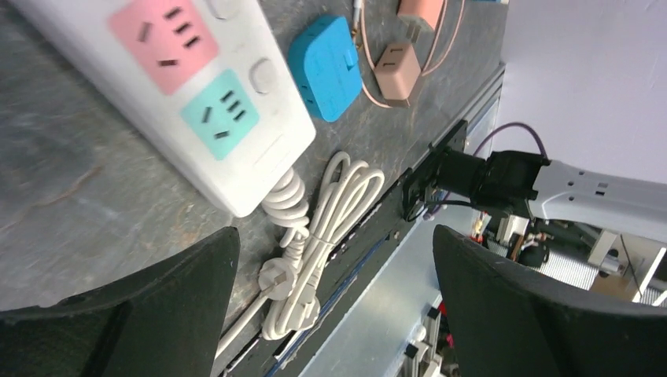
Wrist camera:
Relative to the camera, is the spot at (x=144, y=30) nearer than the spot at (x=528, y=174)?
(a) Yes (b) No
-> (a)
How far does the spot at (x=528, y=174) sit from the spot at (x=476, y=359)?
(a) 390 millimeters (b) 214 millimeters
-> (a)
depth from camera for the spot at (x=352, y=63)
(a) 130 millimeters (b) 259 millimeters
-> (b)
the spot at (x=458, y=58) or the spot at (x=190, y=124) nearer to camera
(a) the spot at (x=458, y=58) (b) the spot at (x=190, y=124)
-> (b)
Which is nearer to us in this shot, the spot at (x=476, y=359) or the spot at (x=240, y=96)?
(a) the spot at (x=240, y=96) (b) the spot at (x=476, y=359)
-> (b)
